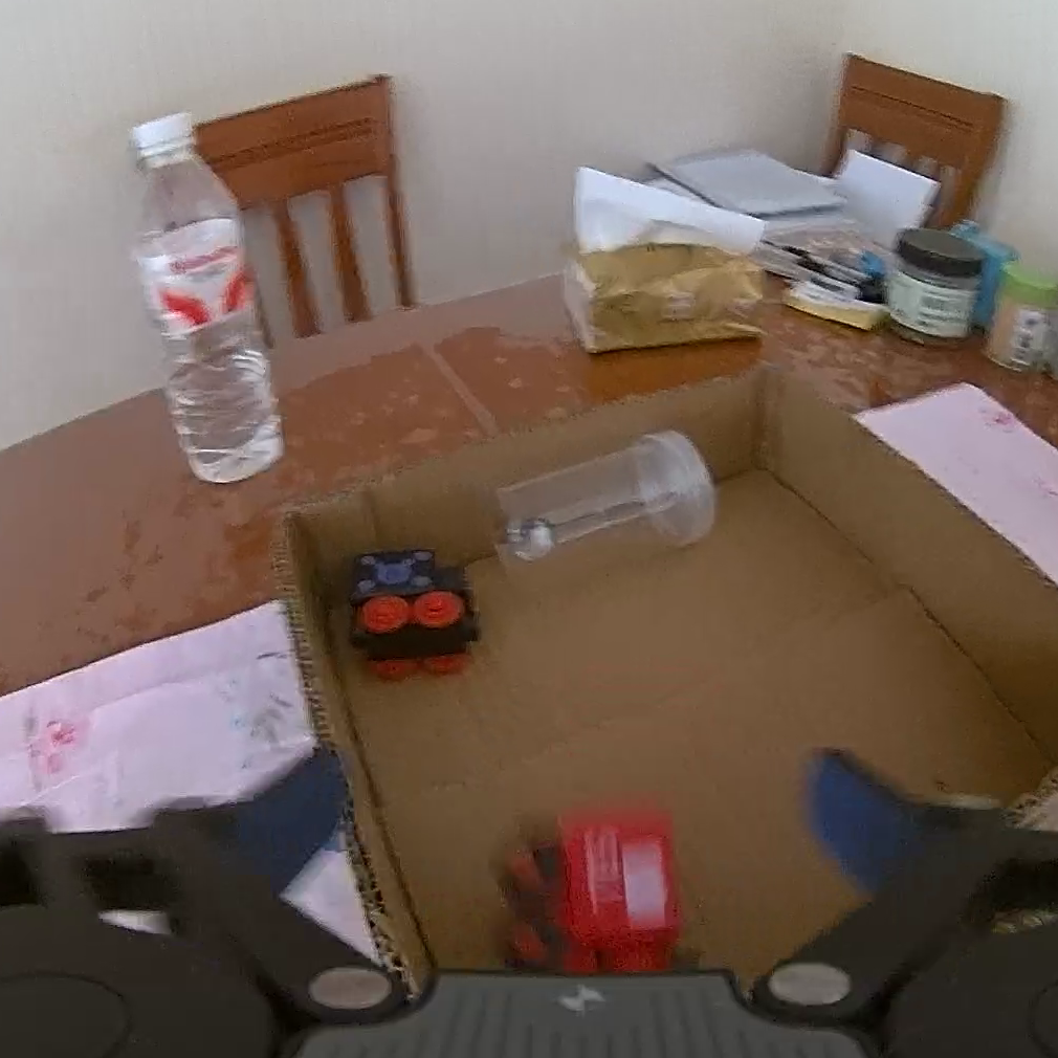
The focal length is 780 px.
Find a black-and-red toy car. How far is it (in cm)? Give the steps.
Pixel: (411, 603)
Endpoints: (352, 617), (474, 611)
Span in pixels = √((474 - 352)² + (617 - 611)²) = 122 px
Actual span ≈ 4.9 cm
Depth = focal length × actual span / span in pixels = 780 × 4.9 / 122 = 31.3 cm
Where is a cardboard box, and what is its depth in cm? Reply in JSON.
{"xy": [847, 609], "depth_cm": 33.0}
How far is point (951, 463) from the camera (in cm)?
43.0
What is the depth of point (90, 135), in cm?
81.5
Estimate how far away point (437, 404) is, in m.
0.493
